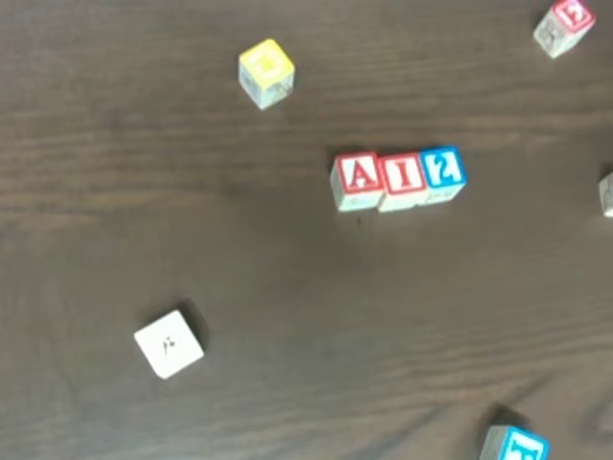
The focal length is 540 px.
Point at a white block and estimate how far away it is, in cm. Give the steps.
Location: (167, 340)
Edge pixels: (155, 322), (182, 367)
Size in the image = sqrt((182 - 155)**2 + (367 - 322)**2) = 52 px
Real size ~ 3.2 cm
Distance = focal length * real size / size in the image = 540 * 3.2 / 52 = 33.2 cm
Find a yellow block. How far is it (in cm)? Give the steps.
Location: (267, 60)
Edge pixels: (255, 46), (279, 80)
Size in the image = sqrt((279 - 255)**2 + (80 - 46)**2) = 42 px
Real size ~ 3.1 cm
Distance = focal length * real size / size in the image = 540 * 3.1 / 42 = 39.9 cm
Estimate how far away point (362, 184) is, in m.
0.375
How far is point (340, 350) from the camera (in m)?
0.378
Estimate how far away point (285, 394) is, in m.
0.366
